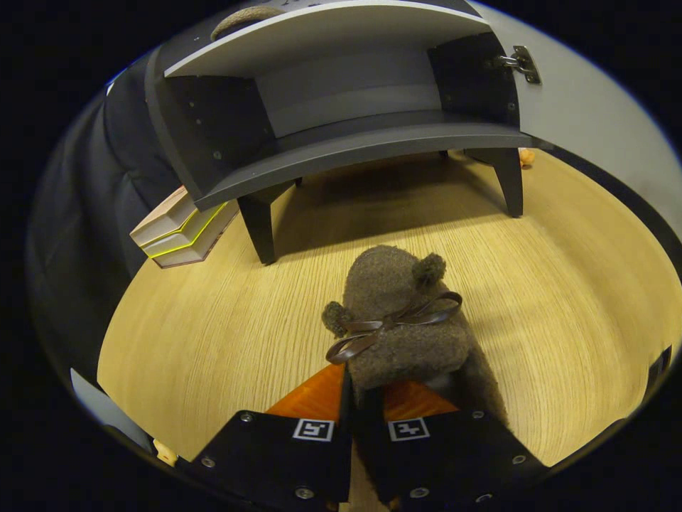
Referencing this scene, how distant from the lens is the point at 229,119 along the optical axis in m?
0.247

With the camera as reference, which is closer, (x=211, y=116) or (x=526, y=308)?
(x=526, y=308)

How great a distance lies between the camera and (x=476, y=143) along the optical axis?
155mm

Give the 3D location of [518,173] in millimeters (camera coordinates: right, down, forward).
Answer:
(190, -107, 185)

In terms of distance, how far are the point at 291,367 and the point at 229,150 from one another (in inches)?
11.58

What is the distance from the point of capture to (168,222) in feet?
0.992

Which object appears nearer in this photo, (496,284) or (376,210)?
(496,284)

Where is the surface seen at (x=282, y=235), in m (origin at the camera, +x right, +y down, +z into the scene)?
(-0.087, -0.036, 0.338)

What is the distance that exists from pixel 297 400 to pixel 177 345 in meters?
0.244

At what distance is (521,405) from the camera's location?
8.3 cm

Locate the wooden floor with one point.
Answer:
(560, 306)

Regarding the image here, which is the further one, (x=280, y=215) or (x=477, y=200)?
(x=280, y=215)

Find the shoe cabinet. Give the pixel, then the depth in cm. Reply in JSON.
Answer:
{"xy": [354, 134], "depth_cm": 22.3}

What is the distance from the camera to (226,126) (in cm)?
24.0

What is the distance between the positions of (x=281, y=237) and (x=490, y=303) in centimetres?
28.3

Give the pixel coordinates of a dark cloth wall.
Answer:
(89,214)

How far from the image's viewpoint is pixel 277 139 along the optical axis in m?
0.403

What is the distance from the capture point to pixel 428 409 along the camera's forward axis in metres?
0.069

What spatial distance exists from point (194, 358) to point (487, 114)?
1.667ft

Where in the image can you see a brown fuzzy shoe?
(395, 313)

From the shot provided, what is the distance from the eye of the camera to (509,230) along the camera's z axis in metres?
0.206
